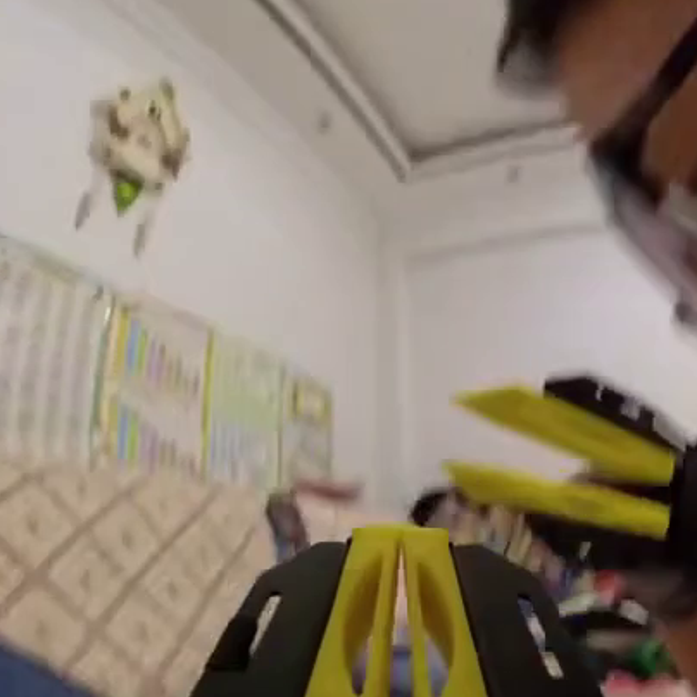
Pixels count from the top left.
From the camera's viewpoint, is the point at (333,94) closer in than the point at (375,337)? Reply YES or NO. YES
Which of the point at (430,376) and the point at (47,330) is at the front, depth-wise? the point at (47,330)
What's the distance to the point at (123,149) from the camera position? 183 centimeters
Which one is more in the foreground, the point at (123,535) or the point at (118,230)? the point at (123,535)
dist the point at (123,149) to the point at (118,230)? 34 centimeters
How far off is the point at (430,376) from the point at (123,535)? 248 centimeters
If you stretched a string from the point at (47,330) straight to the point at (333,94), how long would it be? 200 centimeters
